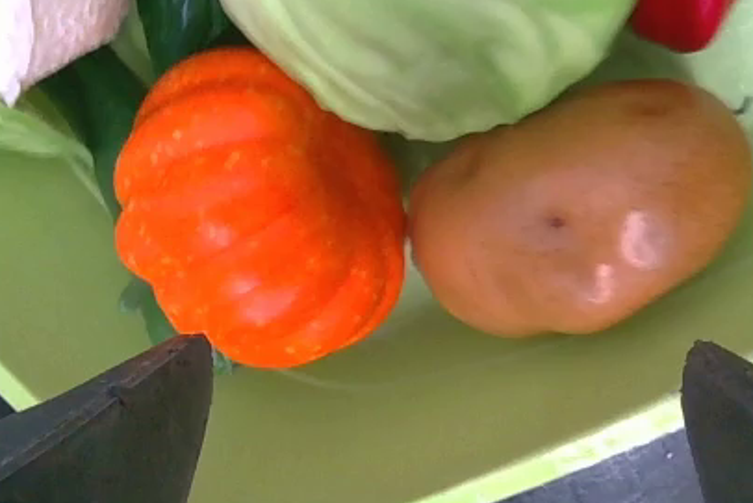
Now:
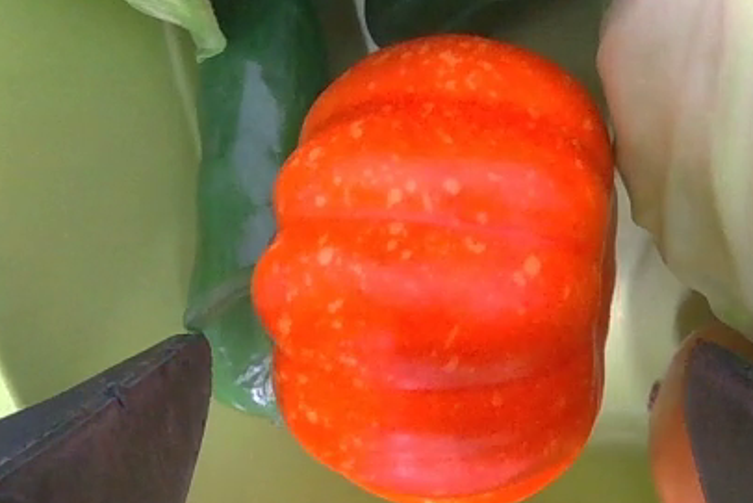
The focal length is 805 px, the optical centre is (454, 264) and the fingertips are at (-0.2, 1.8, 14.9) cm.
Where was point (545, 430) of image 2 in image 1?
[299, 253]
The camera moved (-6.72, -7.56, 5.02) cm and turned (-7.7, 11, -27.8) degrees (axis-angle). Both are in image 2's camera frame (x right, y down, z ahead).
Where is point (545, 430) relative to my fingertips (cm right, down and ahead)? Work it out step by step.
Same point in image 1: (299, 253)
Lens distortion: small
Corrected for the turn = (299, 253) rotated by (7.7, -11, 27.8) degrees = (185, 29)
Parallax in y = 29 − 430 = -401 px
Pixels from centre = 29 − 264 = -235 px
Depth = (focal length × move down − pixels from centre × move ahead) / parallax = (805 × (-7.56) − (-235) × 5.02) / (-401) = (-6085.8 − (-1179.7)) / (-401) = -4906.1 / (-401) = 12.2 cm
Right of the camera = (x − centre x) × depth / focal length = (545 − 454) × 12.2 / 805 = 1.4 cm
Down from the camera = (y − centre y) × depth / focal length = (430 − 264) × 12.2 / 805 = 2.5 cm
Offset = (right, down, depth) − fingertips = (1.4, 2.5, 12.2) − (-0.2, 1.8, 14.9) = (1.6, 0.7, -2.7) cm
Would the fingertips close on that exact spot? maybe
